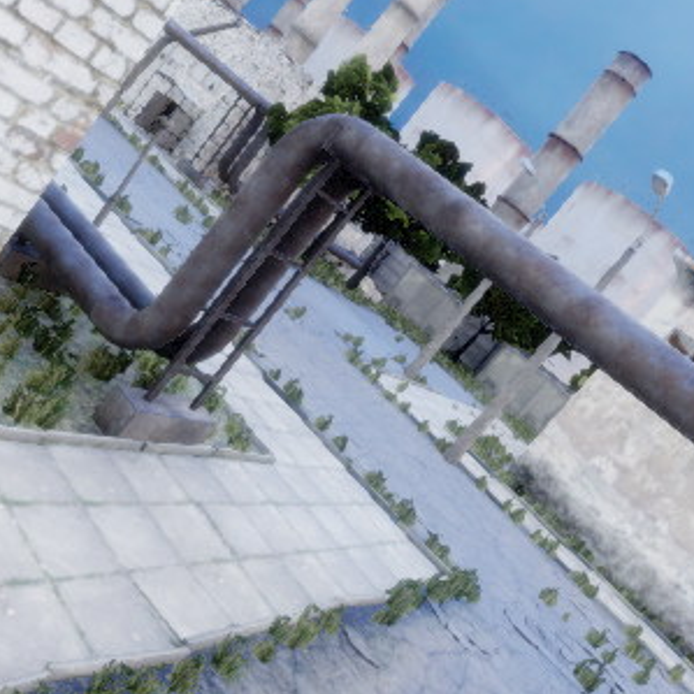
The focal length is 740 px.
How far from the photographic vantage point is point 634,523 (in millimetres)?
24764

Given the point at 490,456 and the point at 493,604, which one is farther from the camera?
the point at 490,456

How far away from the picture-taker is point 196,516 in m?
9.90

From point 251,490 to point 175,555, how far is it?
2.97 m

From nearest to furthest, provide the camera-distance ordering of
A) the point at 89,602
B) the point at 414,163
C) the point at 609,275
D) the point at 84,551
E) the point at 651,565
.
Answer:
the point at 89,602
the point at 84,551
the point at 414,163
the point at 609,275
the point at 651,565

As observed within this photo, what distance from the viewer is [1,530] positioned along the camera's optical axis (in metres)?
7.17

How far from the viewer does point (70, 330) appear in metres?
11.5

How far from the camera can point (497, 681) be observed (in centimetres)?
1217

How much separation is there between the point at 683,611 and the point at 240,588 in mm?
19544

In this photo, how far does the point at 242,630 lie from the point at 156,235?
13975mm

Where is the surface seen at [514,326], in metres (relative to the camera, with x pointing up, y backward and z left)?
(1.34, -46.11, -10.44)

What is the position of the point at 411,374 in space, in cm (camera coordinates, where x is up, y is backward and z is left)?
(-115, -3156, -279)

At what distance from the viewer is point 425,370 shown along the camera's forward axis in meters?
38.1

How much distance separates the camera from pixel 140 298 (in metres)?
11.8

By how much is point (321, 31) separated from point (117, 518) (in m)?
60.5

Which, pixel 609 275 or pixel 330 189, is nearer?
pixel 330 189

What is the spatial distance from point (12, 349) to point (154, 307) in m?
1.90

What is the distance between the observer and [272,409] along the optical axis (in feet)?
51.8

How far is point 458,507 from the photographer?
64.4 ft

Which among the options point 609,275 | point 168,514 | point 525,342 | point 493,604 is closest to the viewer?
point 168,514

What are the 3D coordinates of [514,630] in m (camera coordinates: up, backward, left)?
(-5.54, -14.72, -3.29)

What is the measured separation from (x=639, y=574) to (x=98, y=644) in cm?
2172

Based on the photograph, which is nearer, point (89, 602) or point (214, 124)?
point (89, 602)
